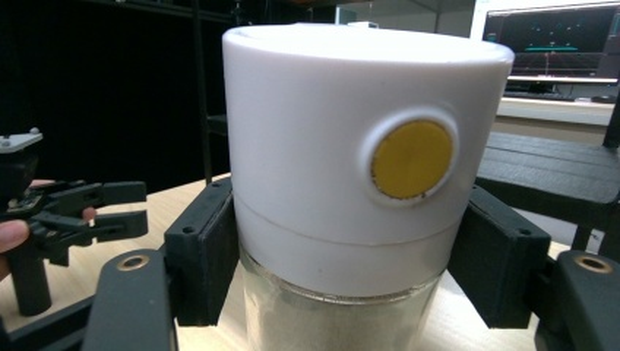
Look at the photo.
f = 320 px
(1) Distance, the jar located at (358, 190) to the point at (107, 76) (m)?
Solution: Around 1.285 m, point to point.
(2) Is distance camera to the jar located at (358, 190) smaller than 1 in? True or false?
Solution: False
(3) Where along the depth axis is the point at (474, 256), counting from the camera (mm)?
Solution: It's roughly 80 mm from the lens.
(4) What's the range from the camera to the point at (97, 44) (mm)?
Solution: Around 1036 mm.
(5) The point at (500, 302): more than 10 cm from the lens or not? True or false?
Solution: False
